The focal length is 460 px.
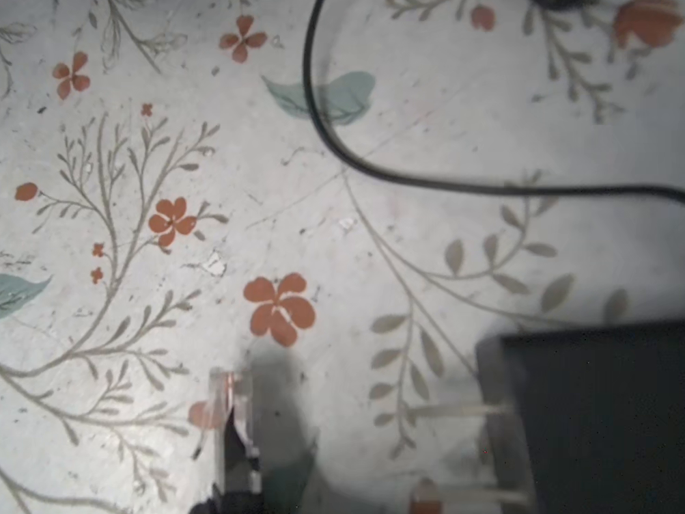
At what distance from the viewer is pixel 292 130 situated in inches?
4.53

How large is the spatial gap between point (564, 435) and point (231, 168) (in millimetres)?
85

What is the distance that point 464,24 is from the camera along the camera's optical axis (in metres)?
0.116

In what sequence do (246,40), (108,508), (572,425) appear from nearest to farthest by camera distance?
(572,425), (108,508), (246,40)

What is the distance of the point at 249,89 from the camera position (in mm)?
119

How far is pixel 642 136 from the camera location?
0.350 feet

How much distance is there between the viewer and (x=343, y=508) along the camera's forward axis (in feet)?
0.319

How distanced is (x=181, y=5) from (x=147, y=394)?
102 mm

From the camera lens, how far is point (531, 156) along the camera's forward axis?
0.355ft

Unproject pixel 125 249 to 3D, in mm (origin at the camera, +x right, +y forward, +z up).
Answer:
(-58, 113, 2)

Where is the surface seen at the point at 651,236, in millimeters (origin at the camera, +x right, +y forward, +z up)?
(56, 103, 3)

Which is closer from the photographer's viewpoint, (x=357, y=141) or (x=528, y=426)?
(x=528, y=426)

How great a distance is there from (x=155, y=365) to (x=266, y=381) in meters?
0.029

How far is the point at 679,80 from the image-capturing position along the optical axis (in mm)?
108

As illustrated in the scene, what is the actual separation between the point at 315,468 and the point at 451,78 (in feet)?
0.285

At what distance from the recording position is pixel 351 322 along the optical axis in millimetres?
105

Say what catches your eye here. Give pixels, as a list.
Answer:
- plug [231,409]

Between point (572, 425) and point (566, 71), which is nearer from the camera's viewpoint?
point (572, 425)
